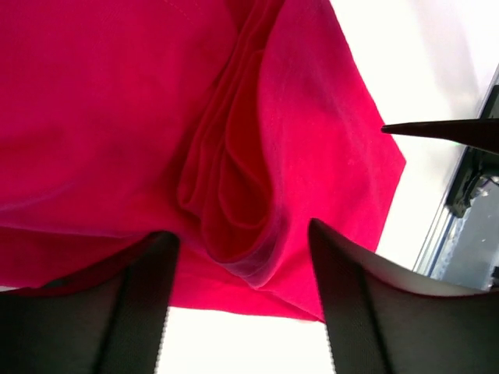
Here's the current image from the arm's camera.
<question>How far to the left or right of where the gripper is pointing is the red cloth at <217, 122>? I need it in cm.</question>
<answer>1.2 centimeters left</answer>
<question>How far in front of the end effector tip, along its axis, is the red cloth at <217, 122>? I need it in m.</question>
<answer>0.032 meters</answer>
